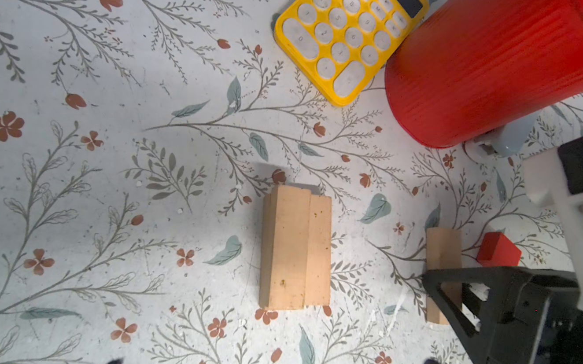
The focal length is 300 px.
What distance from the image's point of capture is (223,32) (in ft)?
0.78

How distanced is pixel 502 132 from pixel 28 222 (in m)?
0.36

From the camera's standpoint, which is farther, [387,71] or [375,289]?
[387,71]

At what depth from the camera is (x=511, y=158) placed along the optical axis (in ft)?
1.09

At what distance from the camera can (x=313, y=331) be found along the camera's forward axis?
0.710 feet

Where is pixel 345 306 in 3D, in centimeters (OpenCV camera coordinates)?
(4.2, 9.2, 23.0)

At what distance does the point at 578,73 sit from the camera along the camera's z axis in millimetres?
187

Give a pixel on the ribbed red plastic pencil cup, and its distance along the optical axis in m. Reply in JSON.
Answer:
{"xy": [511, 44], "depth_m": 0.195}

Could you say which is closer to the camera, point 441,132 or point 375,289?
point 375,289

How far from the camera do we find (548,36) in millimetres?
181

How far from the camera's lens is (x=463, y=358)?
10.27 inches

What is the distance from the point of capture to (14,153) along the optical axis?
0.17 m

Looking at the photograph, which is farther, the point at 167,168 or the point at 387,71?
the point at 387,71

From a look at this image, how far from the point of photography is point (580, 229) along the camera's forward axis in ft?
0.56

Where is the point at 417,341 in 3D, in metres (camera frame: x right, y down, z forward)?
(0.105, 0.126, 0.248)

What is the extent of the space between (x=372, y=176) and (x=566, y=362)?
0.16 m

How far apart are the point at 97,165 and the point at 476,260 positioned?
32.6cm

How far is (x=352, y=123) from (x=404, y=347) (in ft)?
0.59
